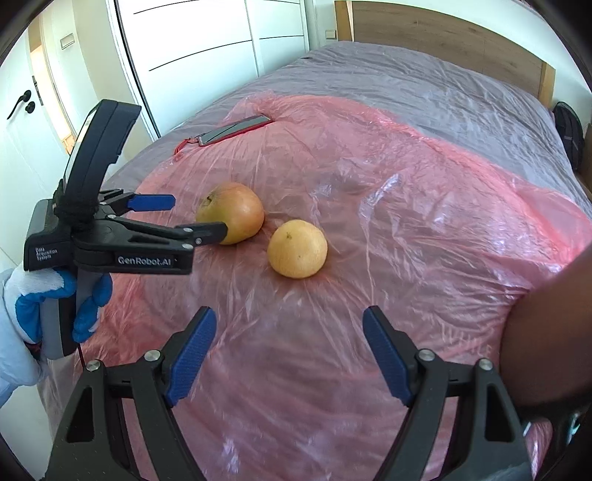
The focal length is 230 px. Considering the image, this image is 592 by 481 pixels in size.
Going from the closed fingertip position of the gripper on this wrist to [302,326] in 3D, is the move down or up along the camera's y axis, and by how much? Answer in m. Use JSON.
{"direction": "down", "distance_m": 0.027}

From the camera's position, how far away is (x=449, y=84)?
610 millimetres

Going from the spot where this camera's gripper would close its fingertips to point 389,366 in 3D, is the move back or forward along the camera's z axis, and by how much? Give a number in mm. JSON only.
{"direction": "back", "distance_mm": 54}

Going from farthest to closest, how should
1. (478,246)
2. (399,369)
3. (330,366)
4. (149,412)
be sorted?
(478,246), (330,366), (399,369), (149,412)

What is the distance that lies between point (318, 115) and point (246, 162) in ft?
0.487

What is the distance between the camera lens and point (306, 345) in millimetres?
165

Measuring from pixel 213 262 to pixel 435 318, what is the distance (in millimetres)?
218

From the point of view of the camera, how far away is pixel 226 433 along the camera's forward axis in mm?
123

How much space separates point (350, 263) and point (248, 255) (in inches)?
3.99

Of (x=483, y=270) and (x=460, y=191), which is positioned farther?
(x=460, y=191)

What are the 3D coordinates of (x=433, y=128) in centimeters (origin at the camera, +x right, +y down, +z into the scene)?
(28.1, -23.1, 33.5)

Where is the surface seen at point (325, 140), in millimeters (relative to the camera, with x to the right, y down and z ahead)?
(50, -147, 286)

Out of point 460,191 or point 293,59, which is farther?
point 293,59

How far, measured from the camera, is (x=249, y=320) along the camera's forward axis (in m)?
0.180

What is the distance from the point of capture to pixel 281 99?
0.436m

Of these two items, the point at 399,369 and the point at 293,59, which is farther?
the point at 293,59

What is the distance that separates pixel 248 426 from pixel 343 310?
0.394 ft

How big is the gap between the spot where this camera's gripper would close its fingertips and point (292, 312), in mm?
58

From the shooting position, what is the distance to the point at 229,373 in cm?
15.1

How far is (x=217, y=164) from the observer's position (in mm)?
321

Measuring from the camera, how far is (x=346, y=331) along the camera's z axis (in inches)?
6.59

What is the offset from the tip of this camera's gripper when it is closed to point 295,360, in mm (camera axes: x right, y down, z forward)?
(4, 47, 25)

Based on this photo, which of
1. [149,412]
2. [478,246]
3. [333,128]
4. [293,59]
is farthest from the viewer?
[293,59]

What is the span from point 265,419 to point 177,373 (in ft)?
0.354

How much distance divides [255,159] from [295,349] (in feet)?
0.836

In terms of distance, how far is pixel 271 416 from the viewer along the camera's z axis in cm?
13.3

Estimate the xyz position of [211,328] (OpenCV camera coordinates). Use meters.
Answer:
(-0.041, 0.042, 0.109)
